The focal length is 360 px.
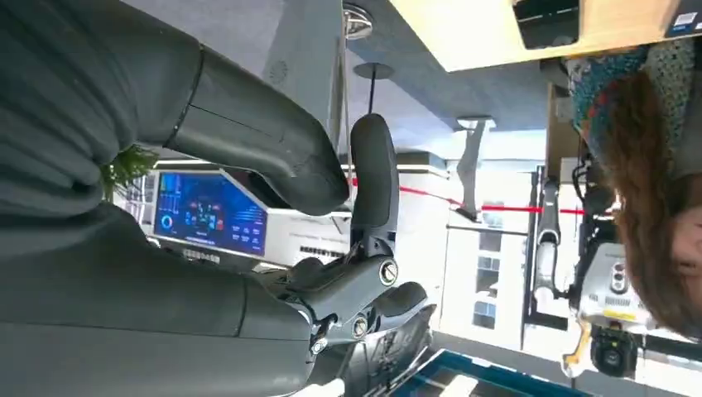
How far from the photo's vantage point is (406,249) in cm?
517.4

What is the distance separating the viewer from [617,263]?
1.565 metres

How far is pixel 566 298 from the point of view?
170.1cm
